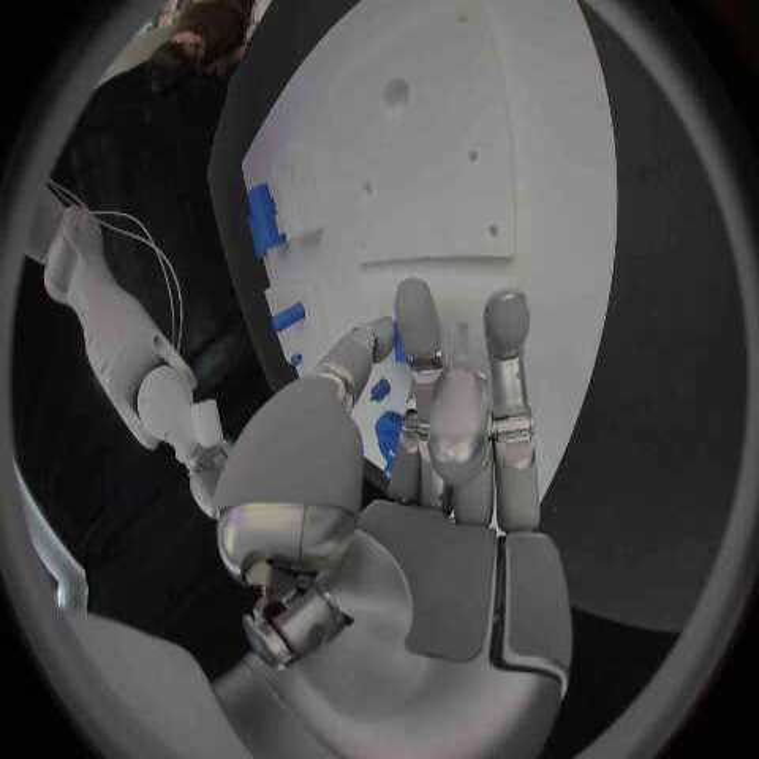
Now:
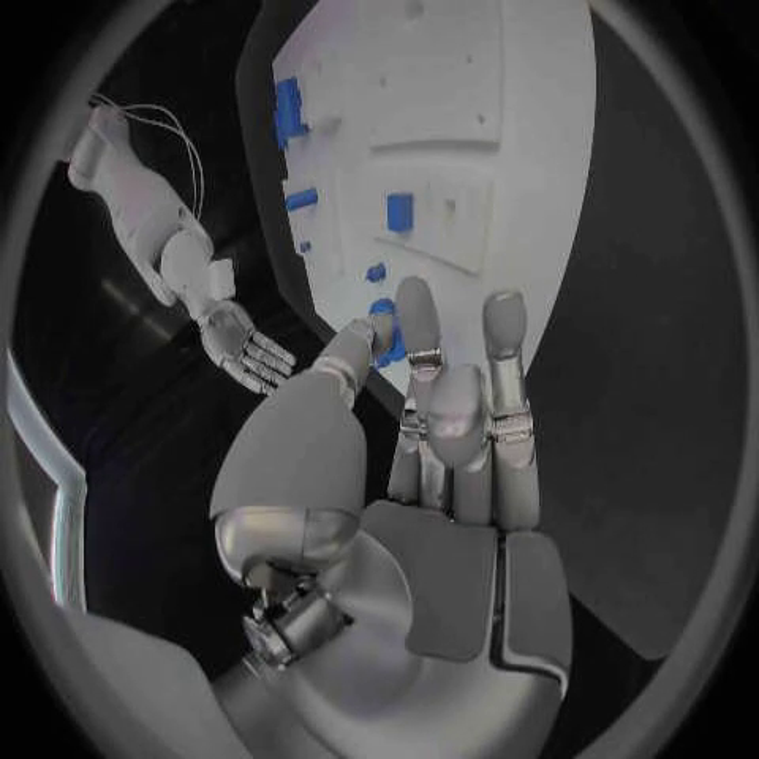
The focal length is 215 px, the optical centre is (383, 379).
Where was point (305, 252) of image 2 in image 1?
[297, 363]
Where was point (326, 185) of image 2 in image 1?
[313, 301]
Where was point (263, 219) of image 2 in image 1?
[248, 324]
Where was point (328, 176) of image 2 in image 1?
[315, 293]
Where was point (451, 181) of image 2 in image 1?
[461, 300]
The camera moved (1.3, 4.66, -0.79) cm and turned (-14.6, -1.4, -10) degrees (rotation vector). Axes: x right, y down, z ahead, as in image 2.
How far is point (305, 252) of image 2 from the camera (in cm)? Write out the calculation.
Same point in image 1: (297, 363)
Lens distortion: too large to triangulate
Depth ~ 29.4 cm
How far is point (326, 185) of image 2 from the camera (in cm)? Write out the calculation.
Same point in image 1: (313, 301)
Lens distortion: too large to triangulate
Depth ~ 19.8 cm
